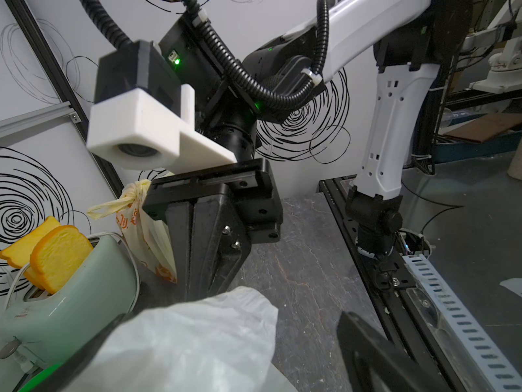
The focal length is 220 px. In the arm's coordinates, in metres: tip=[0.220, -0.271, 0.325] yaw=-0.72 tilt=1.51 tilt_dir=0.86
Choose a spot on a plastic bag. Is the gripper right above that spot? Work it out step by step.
Plastic bag: at (146, 234)
Spot straight below the gripper: below the image
Gap right in the image ≈ -0.238 m
Gap up in the image ≈ 0.315 m
Image right, in the arm's axes = (cos(yaw), sin(yaw)) = (cos(-0.72), sin(-0.72)) = (0.752, -0.659)
Image up, in the arm's axes = (-sin(yaw), cos(yaw)) = (0.659, 0.752)
Move = gap right × image right + gap up × image up = -0.238 × (0.752, -0.659) + 0.315 × (0.659, 0.752) = (0.029, 0.394) m
Goal = tip + move = (0.220, -0.271) + (0.029, 0.394) = (0.249, 0.123) m
Distance to move = √(0.029² + 0.394²) = 0.395 m
Lined up (within 0.02 m)? 0.395 ≥ 0.02, so no
